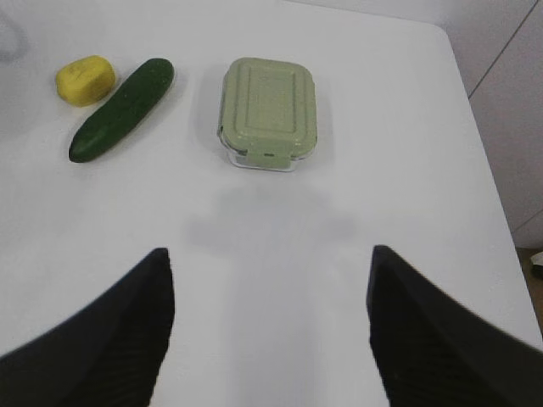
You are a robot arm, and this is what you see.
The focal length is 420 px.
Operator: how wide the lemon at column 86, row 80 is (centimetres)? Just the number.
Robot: 6.7
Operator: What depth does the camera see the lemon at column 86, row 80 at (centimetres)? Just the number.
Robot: 47.2
